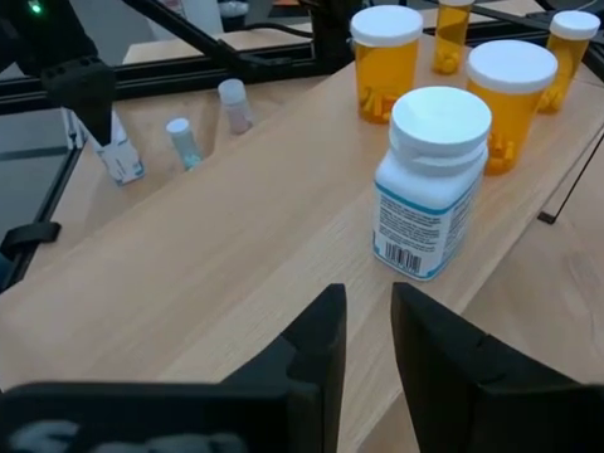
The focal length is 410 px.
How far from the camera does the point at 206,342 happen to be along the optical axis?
0.197m

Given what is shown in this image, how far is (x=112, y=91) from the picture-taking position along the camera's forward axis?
0.380 metres

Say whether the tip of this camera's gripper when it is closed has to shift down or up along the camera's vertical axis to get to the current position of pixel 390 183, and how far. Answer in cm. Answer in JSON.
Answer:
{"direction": "up", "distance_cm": 3.7}

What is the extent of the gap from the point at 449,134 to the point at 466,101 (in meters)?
0.023

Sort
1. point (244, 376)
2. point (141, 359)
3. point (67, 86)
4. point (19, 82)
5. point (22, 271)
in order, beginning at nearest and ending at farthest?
point (244, 376)
point (141, 359)
point (67, 86)
point (22, 271)
point (19, 82)

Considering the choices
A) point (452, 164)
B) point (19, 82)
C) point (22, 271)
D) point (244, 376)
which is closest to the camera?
point (244, 376)

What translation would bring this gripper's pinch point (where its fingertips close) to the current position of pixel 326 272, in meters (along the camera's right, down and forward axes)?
(-0.004, 0.005, 0.106)

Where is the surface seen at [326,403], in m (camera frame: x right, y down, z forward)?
(0.004, 0.027, 0.062)

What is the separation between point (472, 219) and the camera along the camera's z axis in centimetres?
22.5

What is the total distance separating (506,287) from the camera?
353 millimetres

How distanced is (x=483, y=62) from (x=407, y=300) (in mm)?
173

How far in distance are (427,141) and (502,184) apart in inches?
4.68

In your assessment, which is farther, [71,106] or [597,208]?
[597,208]

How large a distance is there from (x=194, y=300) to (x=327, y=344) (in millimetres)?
157

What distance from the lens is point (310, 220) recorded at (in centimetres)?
23.9

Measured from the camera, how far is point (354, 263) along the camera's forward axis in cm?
21.6

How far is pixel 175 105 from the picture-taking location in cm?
61.3

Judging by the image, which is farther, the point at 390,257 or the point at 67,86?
the point at 67,86

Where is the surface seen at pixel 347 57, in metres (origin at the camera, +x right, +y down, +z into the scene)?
(0.070, -0.254, 0.605)

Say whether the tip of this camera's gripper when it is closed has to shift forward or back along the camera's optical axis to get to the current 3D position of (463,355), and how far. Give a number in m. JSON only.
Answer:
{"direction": "back", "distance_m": 0.045}

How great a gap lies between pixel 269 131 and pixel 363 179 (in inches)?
3.36

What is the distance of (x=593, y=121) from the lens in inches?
10.49

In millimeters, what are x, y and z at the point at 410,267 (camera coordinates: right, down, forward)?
(54, 20, 197)

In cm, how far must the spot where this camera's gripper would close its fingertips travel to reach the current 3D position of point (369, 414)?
8.3

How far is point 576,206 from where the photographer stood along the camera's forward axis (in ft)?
1.316
